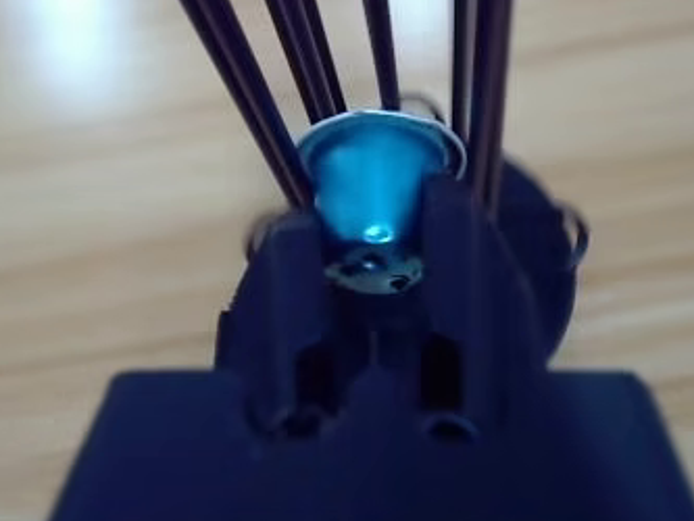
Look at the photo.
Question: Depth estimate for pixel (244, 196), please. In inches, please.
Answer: 9.7

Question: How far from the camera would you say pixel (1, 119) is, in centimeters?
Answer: 27.5

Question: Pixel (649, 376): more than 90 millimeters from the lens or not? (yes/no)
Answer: yes

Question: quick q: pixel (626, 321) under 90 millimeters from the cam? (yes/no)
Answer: no

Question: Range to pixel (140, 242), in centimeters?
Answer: 24.5

